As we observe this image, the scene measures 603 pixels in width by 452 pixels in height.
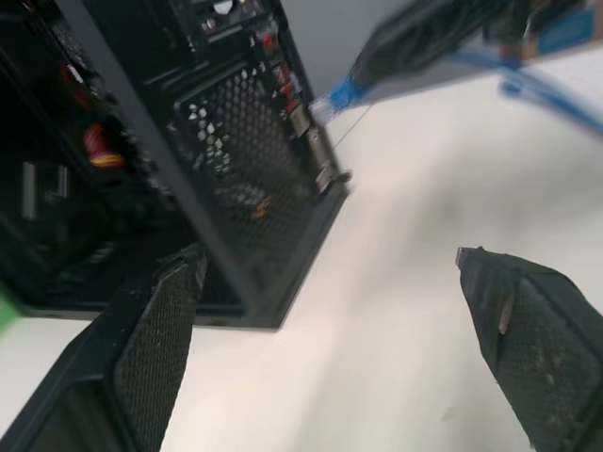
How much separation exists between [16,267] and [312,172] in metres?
0.375

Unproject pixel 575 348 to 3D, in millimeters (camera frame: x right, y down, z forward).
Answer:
(45, 20, 60)

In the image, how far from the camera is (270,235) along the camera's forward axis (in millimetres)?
274

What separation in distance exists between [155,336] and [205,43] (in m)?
0.215

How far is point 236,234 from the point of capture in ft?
0.790

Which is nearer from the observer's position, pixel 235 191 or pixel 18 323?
pixel 235 191

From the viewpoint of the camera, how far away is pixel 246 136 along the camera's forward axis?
0.850 feet

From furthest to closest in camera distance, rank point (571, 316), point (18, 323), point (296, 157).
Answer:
1. point (18, 323)
2. point (296, 157)
3. point (571, 316)

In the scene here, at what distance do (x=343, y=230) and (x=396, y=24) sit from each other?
0.214m

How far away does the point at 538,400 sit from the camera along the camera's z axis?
0.225 ft

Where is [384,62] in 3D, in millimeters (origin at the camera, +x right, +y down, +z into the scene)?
(37, -73, 164)

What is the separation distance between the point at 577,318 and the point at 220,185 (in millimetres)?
201

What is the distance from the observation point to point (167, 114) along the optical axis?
202mm

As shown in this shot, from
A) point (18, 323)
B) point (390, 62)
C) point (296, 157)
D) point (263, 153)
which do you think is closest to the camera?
point (390, 62)

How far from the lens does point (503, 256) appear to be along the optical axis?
0.086 metres

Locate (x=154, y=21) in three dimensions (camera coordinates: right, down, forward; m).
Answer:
(-0.081, -0.114, 0.202)

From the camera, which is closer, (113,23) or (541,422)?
(541,422)

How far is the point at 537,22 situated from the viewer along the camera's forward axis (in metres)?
0.155

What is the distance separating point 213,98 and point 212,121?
0.59 inches

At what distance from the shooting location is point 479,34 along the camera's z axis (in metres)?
0.155

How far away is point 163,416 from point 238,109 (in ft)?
0.714

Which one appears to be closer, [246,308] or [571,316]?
[571,316]

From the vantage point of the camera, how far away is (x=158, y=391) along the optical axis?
7.0 centimetres
